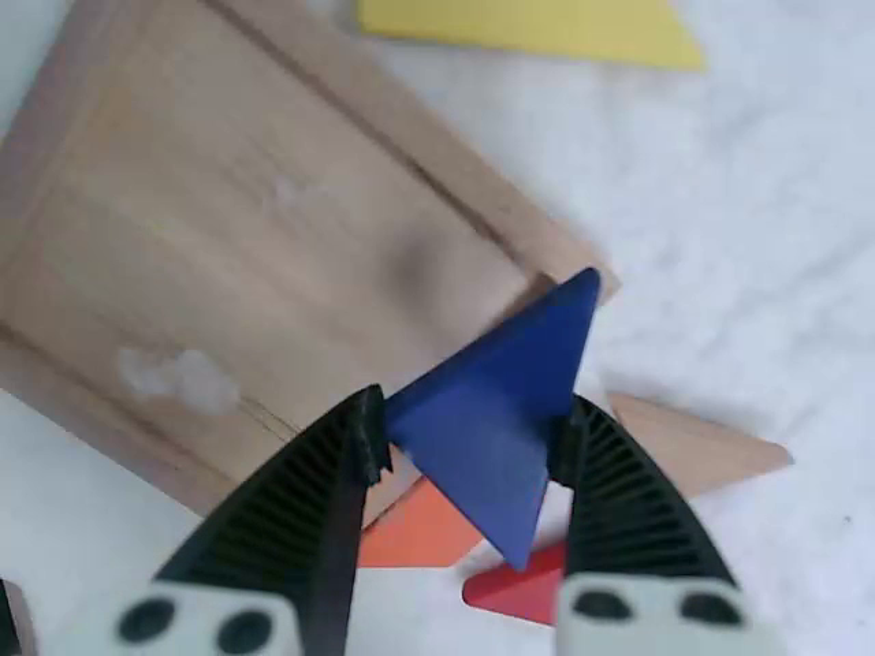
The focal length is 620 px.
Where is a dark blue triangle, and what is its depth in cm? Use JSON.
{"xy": [472, 422], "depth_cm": 12.3}
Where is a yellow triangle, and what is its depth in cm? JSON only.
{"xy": [621, 30], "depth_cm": 13.7}
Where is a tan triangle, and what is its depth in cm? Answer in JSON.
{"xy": [706, 457], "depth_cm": 17.4}
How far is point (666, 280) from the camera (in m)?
0.161
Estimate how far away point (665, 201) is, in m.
0.154
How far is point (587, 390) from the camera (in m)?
0.172
